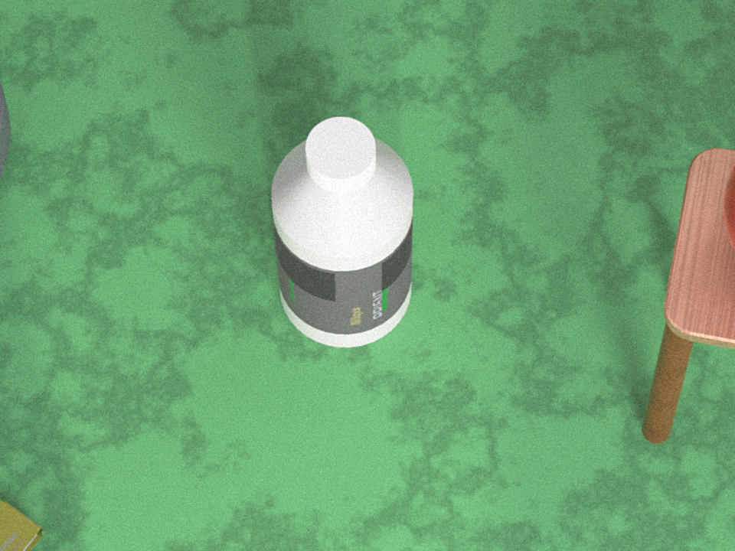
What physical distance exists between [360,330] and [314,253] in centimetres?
8.3

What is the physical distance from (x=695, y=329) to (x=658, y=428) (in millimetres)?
114

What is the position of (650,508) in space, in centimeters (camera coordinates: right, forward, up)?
(12.9, 124.5, -10.7)

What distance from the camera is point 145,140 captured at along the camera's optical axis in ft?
4.353

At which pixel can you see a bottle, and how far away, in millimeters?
[343, 234], 1183 millimeters

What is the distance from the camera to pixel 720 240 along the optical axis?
1154 millimetres

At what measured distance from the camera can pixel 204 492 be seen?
1.250 metres

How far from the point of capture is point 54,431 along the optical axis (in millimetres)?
1263

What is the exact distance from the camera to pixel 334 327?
1259 mm

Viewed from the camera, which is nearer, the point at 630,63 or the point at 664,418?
the point at 664,418

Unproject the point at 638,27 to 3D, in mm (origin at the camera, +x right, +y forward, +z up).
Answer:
(134, 1351, 123)

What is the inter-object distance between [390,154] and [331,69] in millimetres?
151

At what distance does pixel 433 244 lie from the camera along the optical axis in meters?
1.302

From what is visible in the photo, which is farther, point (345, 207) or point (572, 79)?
point (572, 79)

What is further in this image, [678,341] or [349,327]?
[349,327]

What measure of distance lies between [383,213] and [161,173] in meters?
0.172

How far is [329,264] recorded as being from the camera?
3.929ft

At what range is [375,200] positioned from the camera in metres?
1.181
